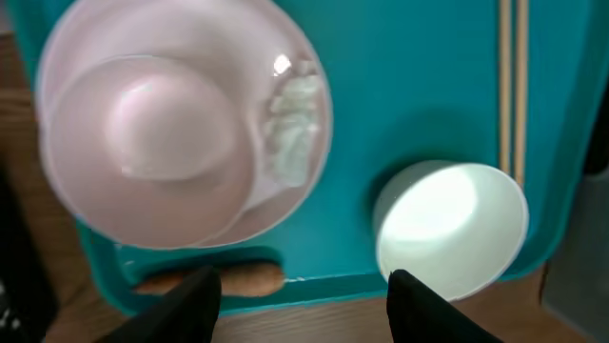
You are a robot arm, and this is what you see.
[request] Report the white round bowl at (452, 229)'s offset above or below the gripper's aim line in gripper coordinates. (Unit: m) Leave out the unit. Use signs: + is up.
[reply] -0.095
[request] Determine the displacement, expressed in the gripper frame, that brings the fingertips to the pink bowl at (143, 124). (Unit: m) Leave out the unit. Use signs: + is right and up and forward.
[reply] [-0.113, 0.008, 0.136]
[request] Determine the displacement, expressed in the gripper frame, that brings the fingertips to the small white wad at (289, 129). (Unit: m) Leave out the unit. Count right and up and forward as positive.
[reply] [-0.010, 0.005, 0.134]
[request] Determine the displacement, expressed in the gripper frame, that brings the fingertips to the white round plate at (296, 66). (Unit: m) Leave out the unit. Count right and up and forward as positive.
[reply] [-0.006, 0.045, 0.145]
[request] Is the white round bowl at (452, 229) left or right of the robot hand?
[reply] right
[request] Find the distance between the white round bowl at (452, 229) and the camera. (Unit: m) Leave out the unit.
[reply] 0.275
